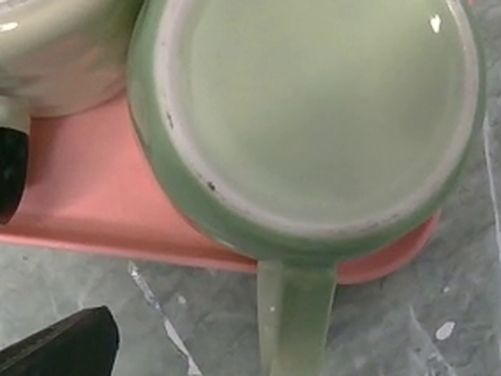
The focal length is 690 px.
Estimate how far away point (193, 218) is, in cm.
15.5
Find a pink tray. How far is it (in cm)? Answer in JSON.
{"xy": [99, 203], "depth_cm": 22.5}
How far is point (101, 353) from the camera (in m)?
0.144
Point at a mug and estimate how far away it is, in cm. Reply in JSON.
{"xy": [307, 76], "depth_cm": 14.8}
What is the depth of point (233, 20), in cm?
14.3
